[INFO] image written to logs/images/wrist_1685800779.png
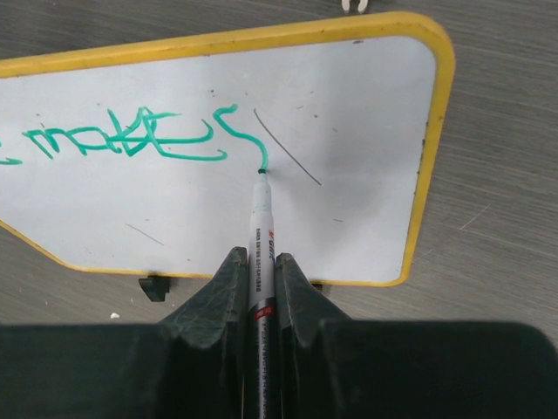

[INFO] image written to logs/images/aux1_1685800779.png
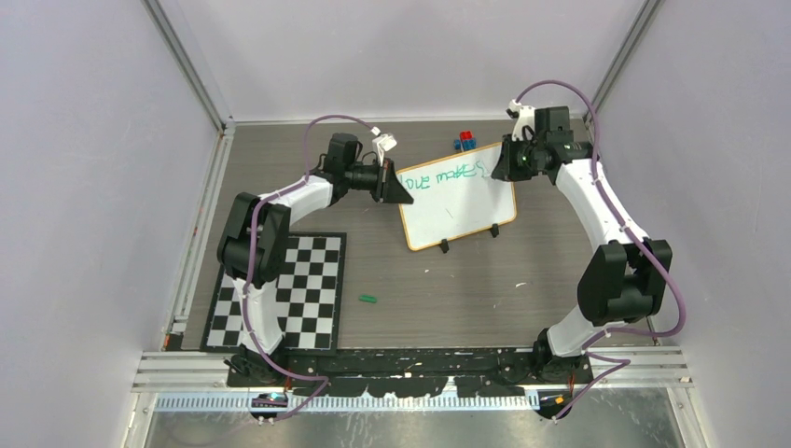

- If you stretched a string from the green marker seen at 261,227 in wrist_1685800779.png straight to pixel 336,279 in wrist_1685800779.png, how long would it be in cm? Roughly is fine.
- 15 cm
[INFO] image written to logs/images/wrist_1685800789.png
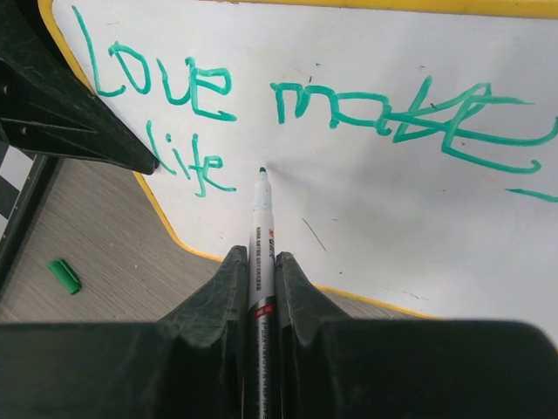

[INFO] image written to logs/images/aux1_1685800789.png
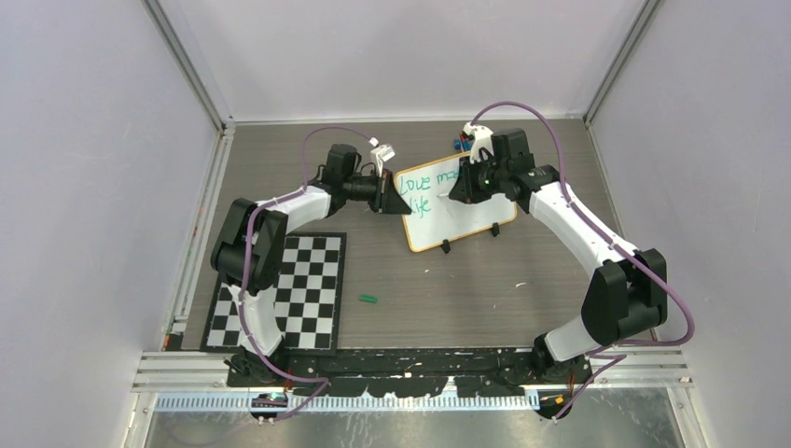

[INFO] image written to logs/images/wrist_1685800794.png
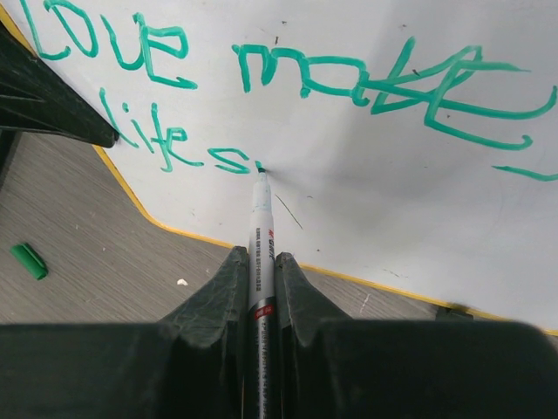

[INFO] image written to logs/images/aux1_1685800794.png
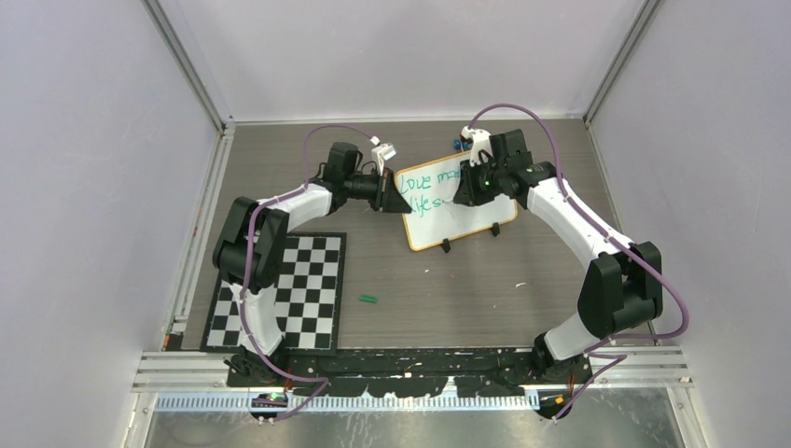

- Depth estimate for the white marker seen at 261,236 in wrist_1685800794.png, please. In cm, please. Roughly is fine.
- 14 cm
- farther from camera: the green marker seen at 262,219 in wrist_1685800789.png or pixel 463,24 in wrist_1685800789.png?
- the green marker seen at 262,219 in wrist_1685800789.png
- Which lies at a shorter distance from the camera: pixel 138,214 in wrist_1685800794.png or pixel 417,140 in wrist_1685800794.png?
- pixel 417,140 in wrist_1685800794.png
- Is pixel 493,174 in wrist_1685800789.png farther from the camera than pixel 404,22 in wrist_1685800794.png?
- yes
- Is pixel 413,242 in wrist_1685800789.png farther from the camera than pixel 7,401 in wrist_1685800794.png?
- yes
